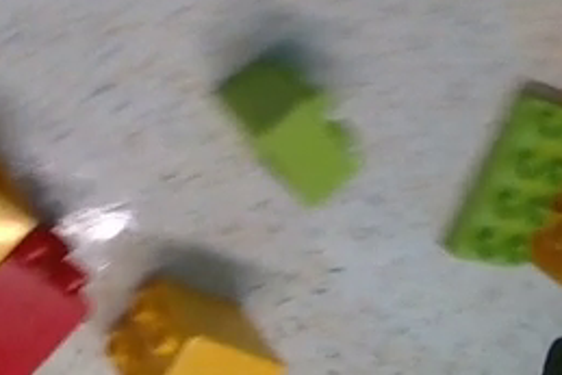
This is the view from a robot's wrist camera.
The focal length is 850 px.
**Question:** Suppose the planner mirrors the frame horizontally. Which side, left or right, holds the red lego at [24, 308]?
**Answer:** right

**Question:** Would a coin placed midway between the green brick at [545, 135] and the yellow lego at [198, 369] be on the right of the yellow lego at [198, 369] in the photo?
**Answer:** yes

**Question:** In a horizontally flipped copy of this photo, which side of the red lego at [24, 308] would the yellow lego at [198, 369] be on: left or right?
**Answer:** left

**Question:** Trimming the image upward from its lower edge, which of the green brick at [545, 135] or the red lego at [24, 308] is the last to be trimmed off?
**Answer:** the green brick

